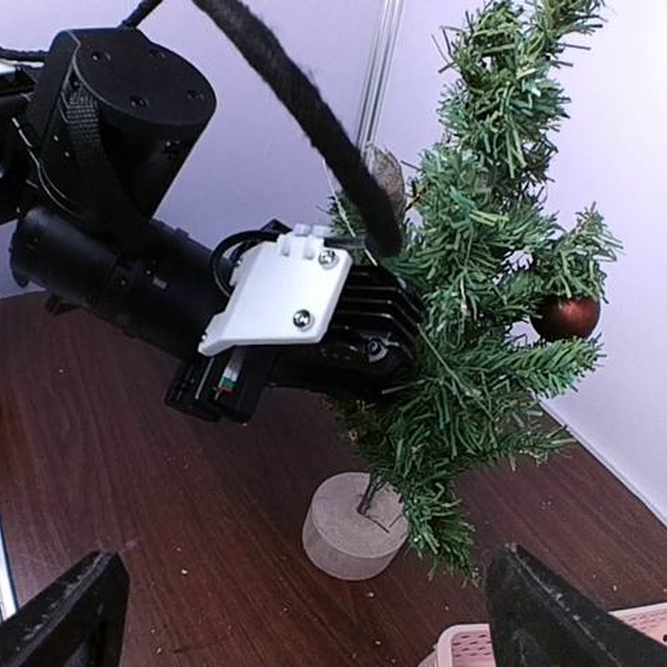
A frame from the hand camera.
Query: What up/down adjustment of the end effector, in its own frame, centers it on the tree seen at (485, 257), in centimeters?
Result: It's 4 centimeters up.
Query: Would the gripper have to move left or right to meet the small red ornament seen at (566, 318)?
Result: I'd say right.
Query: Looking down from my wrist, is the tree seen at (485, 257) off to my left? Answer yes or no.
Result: no
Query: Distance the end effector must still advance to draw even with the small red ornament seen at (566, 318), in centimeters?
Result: Roughly 15 centimeters ahead of the tips.
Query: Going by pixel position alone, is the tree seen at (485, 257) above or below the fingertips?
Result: In the photo, the tree seen at (485, 257) is above the fingertips.
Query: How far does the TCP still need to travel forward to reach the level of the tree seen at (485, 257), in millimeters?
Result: The tree seen at (485, 257): 137 millimeters.
